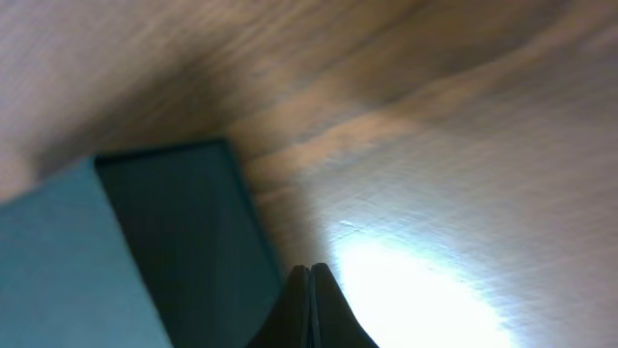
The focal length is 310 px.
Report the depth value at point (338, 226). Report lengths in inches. 6.7 in
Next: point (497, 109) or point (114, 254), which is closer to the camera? point (114, 254)
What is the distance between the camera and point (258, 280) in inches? 6.4 in
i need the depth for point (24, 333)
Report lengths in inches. 5.6 in
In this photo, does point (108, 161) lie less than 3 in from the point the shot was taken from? no
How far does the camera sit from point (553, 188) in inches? 5.2 in
